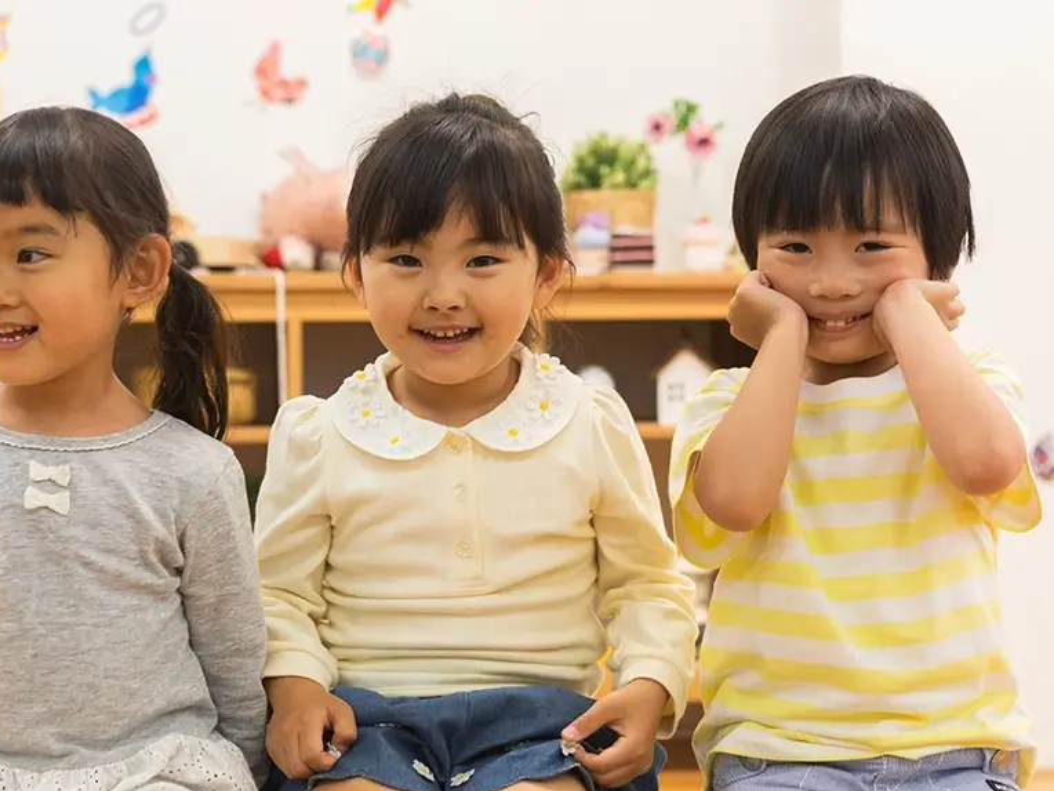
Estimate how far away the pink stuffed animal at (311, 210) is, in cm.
275.8
